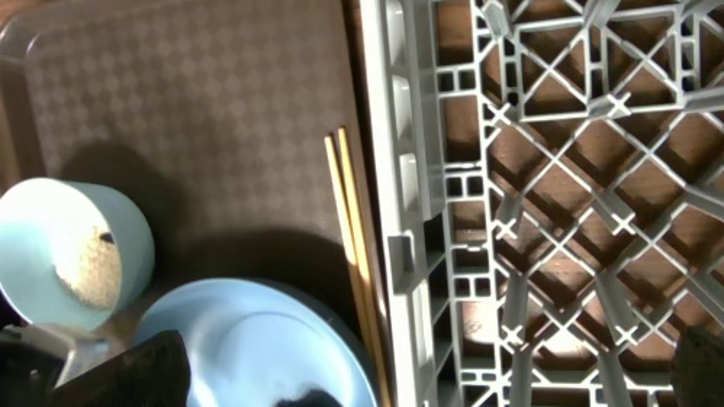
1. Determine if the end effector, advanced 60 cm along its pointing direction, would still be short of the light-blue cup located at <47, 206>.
no
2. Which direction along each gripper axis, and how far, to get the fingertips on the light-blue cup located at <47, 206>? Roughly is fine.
0.30 m left, 0.08 m down and 0.25 m forward
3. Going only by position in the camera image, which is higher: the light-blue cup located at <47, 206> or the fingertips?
the light-blue cup located at <47, 206>
